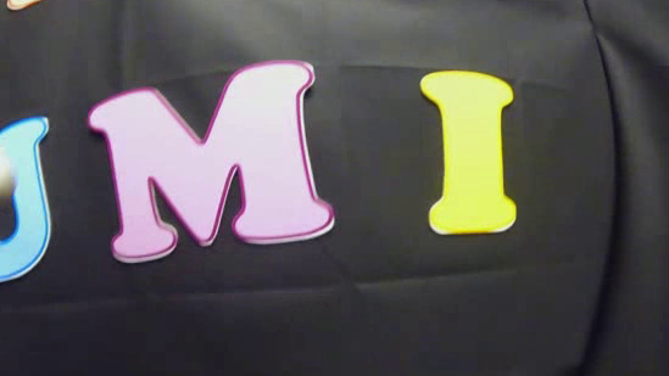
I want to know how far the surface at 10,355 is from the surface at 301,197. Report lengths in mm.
672 millimetres.
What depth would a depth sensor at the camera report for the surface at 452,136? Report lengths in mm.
596 millimetres.
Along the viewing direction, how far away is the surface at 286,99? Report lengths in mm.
588 millimetres.
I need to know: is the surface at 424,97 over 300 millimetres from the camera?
Yes.
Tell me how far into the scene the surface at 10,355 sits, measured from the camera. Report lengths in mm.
494 millimetres.
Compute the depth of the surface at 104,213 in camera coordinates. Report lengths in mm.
554 millimetres.
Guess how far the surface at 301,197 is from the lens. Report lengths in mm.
582 millimetres.
